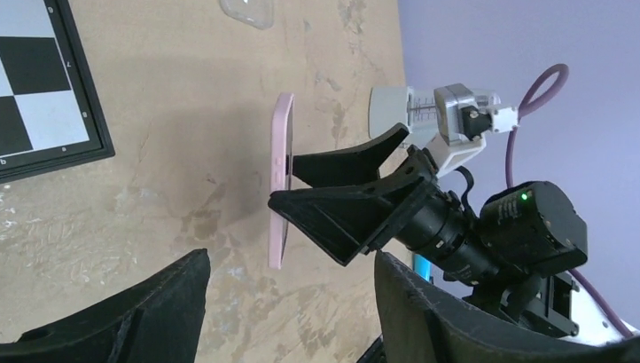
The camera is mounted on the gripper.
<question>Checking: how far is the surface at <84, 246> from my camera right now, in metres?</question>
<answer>About 0.283 metres.</answer>
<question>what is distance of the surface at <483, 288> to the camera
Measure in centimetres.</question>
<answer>Roughly 32.2 centimetres.</answer>
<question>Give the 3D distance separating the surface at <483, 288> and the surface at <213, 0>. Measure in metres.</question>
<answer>Approximately 0.379 metres.</answer>
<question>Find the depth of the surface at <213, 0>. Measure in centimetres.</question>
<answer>39.5 centimetres, roughly.</answer>
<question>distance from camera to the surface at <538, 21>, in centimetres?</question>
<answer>The depth is 68.7 centimetres.</answer>
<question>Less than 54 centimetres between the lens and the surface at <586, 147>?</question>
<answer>No</answer>
